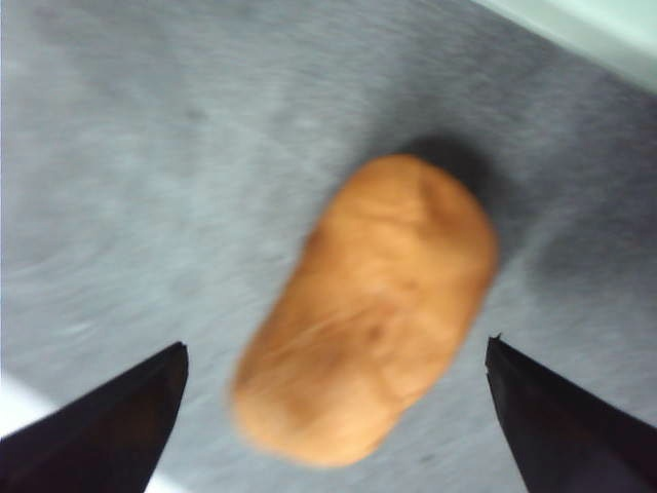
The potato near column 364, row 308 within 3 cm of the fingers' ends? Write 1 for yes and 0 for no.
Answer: 1
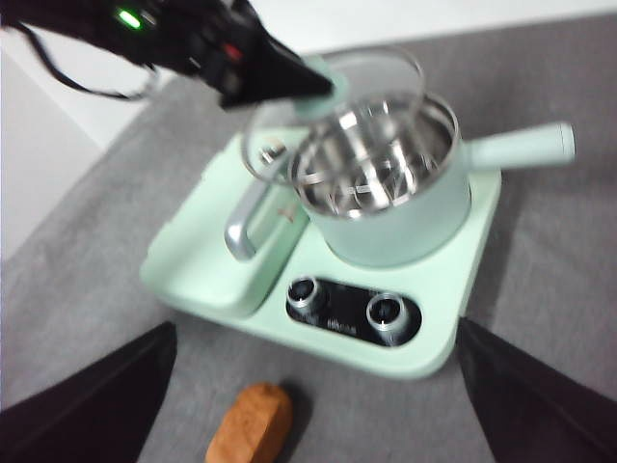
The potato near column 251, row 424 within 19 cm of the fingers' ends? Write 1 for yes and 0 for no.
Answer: 0
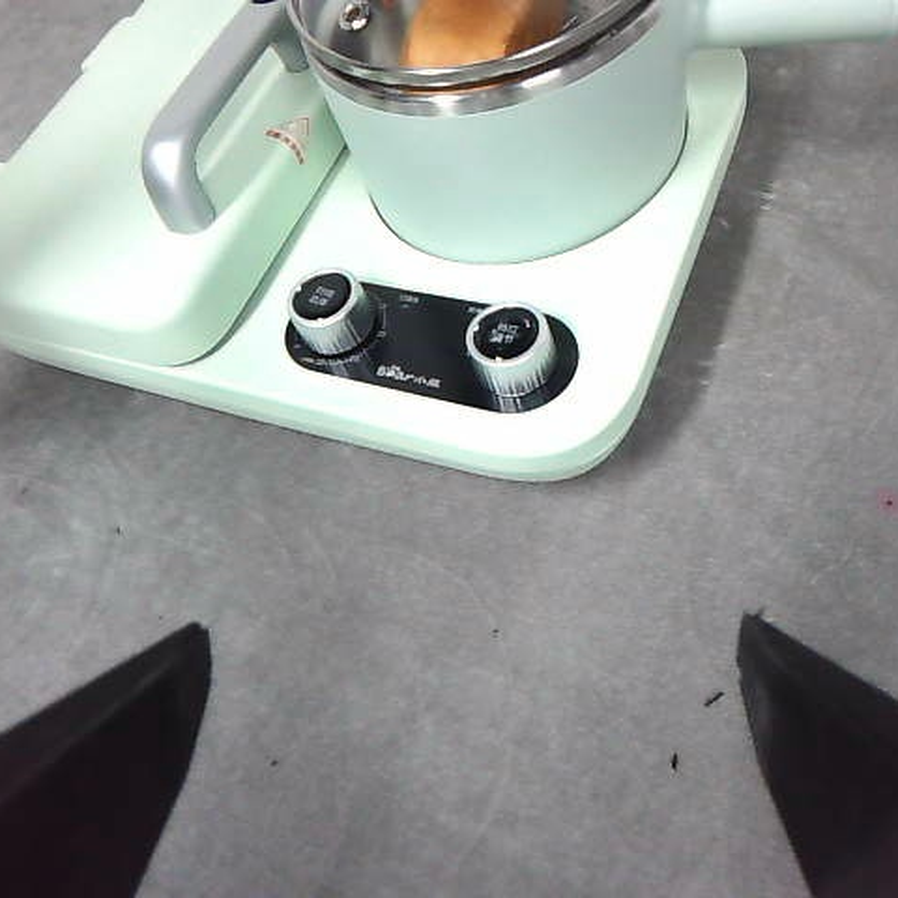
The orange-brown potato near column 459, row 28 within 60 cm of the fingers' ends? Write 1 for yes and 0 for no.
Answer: 1
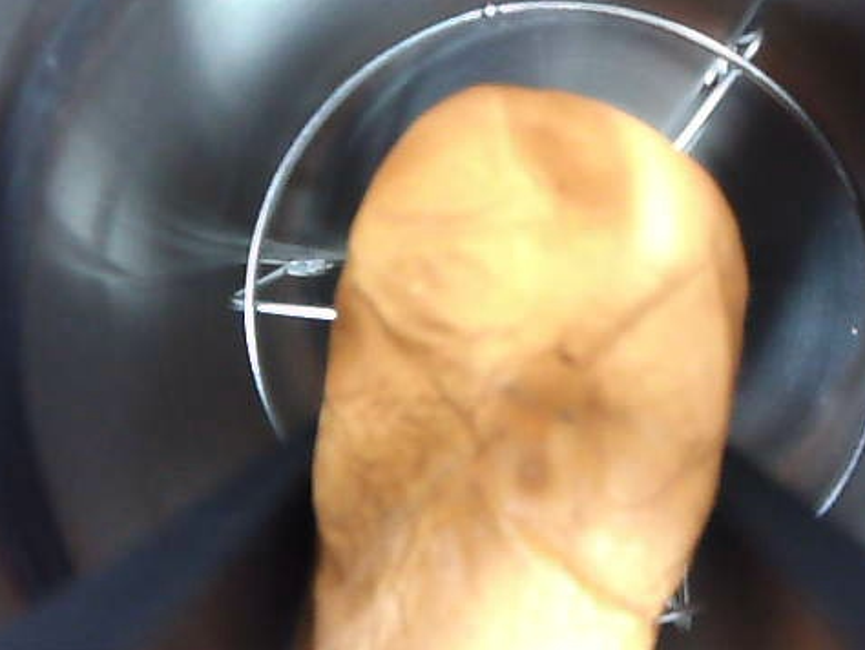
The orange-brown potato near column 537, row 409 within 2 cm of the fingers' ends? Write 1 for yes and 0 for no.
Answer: 0
